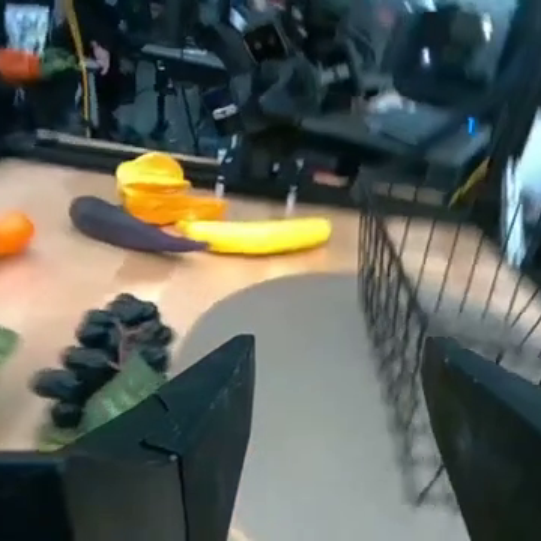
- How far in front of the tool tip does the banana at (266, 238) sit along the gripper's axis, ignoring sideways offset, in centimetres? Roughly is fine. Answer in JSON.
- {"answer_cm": 43}
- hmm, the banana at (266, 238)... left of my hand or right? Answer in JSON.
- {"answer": "left"}
